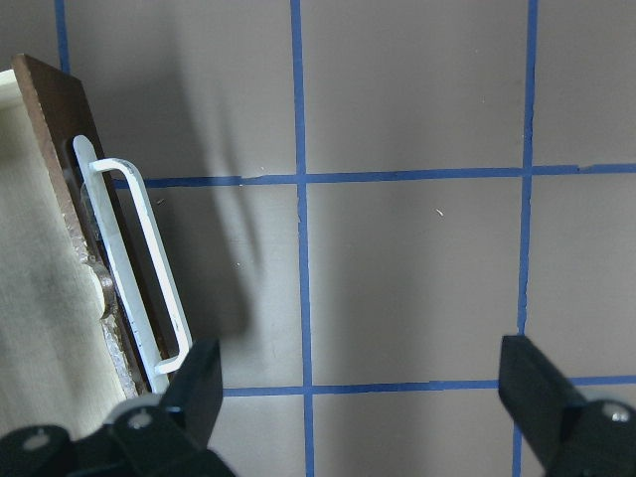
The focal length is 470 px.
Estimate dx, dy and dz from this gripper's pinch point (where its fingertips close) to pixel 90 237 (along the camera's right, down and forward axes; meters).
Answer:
(-0.177, -0.038, 0.168)

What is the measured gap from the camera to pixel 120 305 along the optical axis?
34.2 cm

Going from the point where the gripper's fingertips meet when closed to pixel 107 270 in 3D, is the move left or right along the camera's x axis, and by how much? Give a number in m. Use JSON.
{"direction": "left", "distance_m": 0.169}

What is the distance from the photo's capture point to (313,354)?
0.52 meters

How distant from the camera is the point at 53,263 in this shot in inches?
16.76

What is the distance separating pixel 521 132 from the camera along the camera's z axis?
0.48m

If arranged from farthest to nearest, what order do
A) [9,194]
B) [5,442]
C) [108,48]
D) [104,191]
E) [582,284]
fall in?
[582,284], [108,48], [9,194], [104,191], [5,442]

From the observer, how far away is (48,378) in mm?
438

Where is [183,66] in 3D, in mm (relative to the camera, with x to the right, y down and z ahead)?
(-144, -172, 469)

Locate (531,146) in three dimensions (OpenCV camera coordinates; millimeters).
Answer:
(213, -93, 482)

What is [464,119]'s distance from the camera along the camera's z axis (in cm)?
47.8

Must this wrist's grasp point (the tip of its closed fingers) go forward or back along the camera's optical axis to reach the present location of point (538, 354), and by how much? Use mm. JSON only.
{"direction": "back", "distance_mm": 28}

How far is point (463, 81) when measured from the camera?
47.2cm

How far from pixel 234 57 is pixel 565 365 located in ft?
1.60

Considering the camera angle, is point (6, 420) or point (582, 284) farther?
point (582, 284)

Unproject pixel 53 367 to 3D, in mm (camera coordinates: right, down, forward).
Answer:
(-257, 123, 437)

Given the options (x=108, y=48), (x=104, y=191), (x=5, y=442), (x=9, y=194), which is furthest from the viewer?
(x=108, y=48)

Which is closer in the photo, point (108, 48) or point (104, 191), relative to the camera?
point (104, 191)

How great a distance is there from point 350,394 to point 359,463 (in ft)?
0.28

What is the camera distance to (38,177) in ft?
1.35

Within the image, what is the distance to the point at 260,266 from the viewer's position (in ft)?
1.64

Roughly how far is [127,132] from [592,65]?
47.9cm

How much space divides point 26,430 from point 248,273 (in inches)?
15.95

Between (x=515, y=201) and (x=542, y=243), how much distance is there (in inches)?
2.19

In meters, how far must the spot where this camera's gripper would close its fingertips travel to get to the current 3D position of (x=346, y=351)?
0.37

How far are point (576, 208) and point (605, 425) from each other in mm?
452

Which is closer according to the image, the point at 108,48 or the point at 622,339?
the point at 108,48
